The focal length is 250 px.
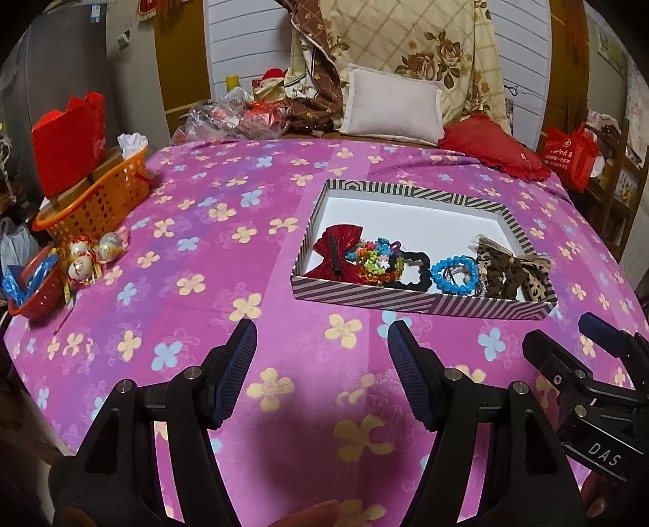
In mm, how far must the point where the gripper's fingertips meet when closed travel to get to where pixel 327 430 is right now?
108

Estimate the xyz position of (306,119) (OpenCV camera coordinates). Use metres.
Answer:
(-0.055, -0.539, 0.812)

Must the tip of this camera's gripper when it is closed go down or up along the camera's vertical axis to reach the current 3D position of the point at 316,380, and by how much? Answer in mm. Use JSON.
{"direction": "down", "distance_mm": 67}

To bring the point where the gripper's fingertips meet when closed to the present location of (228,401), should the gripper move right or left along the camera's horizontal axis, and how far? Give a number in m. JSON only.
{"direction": "left", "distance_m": 0.032}

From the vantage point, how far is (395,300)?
0.241 m

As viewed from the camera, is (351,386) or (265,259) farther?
(265,259)

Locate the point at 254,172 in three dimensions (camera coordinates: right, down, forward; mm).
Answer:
(-152, -212, 527)

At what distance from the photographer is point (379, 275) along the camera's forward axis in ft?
0.900

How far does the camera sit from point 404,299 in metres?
0.237

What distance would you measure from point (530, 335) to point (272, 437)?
0.657 feet

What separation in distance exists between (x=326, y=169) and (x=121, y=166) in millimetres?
457

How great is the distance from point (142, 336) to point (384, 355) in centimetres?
26.9

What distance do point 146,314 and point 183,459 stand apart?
0.925ft

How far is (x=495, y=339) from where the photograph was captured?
0.720ft

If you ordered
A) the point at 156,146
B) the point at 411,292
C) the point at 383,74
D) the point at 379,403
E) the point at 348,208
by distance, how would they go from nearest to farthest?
the point at 379,403, the point at 411,292, the point at 348,208, the point at 383,74, the point at 156,146

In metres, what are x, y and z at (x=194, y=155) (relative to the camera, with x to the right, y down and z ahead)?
(-0.389, -0.336, 0.644)

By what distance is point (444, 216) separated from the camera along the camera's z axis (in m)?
0.380

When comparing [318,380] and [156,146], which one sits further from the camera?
[156,146]

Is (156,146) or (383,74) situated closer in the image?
(383,74)

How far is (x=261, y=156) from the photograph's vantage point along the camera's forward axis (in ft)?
1.972

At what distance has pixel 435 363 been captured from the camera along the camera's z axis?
3.20 inches

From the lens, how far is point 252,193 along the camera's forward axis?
41.5 centimetres

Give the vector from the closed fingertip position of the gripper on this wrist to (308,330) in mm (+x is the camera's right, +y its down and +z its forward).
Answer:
(-12, 31, 112)

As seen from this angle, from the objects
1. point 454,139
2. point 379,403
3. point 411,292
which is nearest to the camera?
point 379,403

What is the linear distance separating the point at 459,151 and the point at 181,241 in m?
0.826

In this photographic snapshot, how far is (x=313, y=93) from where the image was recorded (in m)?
0.820

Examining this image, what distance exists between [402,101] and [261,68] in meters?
0.673
